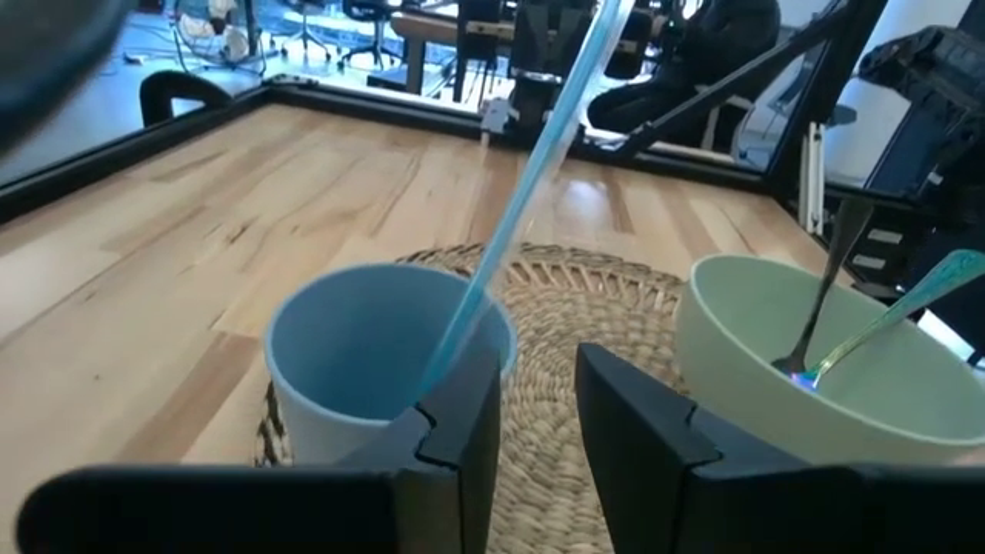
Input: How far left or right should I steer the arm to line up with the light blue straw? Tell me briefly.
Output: Approximately 0.022m to the left.
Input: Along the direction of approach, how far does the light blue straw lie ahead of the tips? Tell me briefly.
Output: About 0.032m.
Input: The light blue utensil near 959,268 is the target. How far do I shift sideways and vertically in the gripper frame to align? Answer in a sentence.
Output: Shift 0.274m to the right and 0.040m down.
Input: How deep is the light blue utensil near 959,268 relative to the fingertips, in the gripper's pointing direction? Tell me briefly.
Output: Approximately 0.192m.
